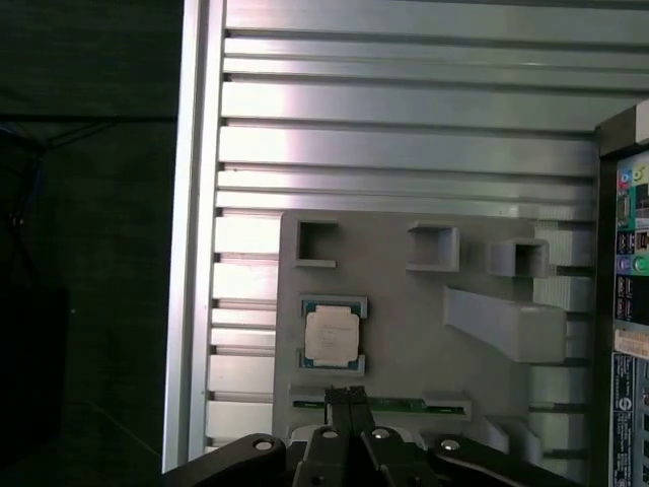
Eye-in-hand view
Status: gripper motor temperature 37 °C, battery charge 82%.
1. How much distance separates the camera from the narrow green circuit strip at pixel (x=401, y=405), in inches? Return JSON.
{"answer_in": 12.9}
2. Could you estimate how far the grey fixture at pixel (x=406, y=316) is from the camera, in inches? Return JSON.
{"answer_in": 13.4}
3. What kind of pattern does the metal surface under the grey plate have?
Parallel grooves
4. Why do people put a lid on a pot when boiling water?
A lid traps heat, so the water boils faster.
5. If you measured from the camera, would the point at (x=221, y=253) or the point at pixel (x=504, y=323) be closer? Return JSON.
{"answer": "point at pixel (x=504, y=323)"}
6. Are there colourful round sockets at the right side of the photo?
Yes, there are some colourful round sockets at the right side.
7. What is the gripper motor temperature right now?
The gripper motor temperature is 37 °C.
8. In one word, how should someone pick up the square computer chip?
Gently
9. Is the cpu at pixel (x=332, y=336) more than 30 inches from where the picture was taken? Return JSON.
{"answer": false}
